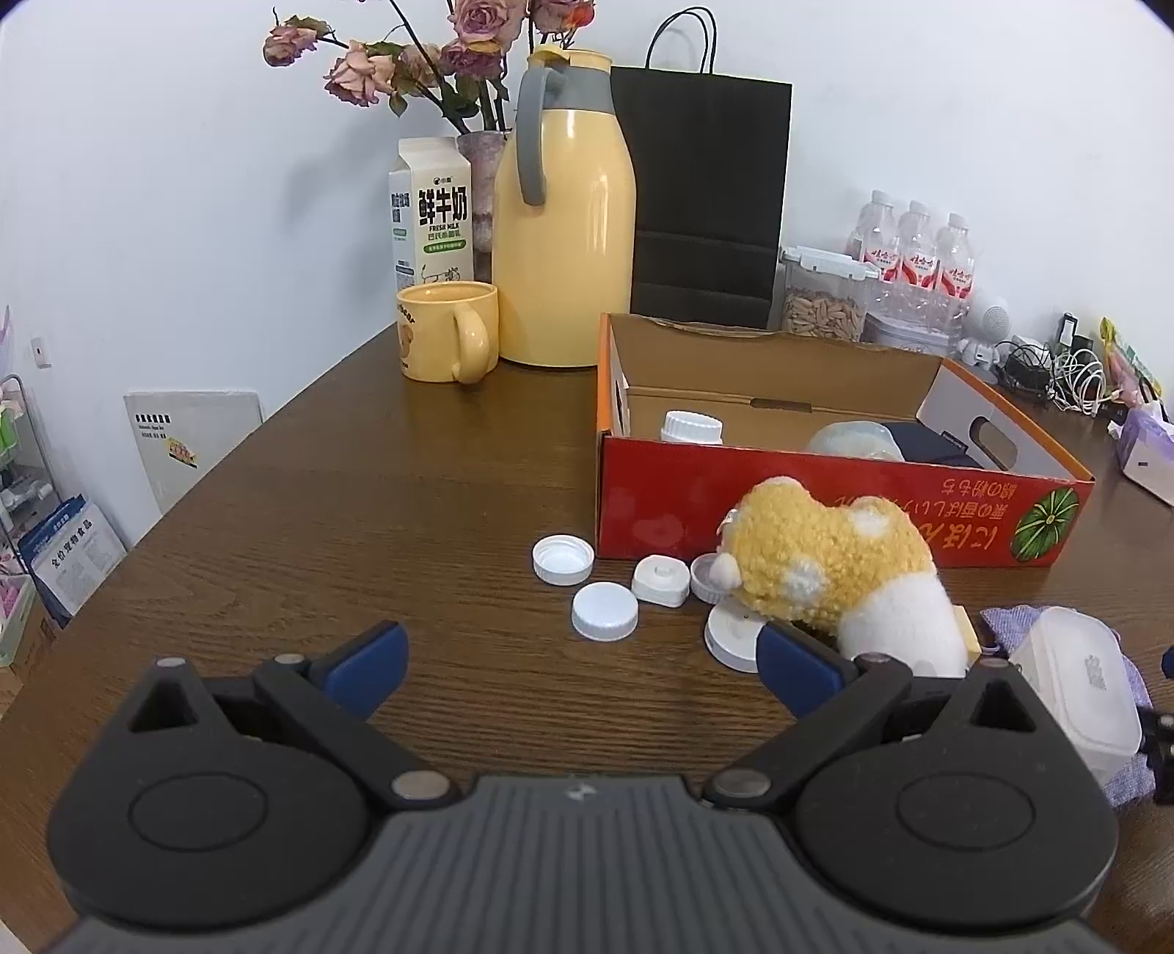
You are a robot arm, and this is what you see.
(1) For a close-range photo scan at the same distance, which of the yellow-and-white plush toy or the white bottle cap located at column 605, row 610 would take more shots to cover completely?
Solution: the yellow-and-white plush toy
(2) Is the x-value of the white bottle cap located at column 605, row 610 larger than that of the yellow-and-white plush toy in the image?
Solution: no
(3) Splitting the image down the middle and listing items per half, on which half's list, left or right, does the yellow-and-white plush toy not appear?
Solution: left
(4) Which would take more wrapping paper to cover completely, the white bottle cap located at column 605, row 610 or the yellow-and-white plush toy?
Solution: the yellow-and-white plush toy
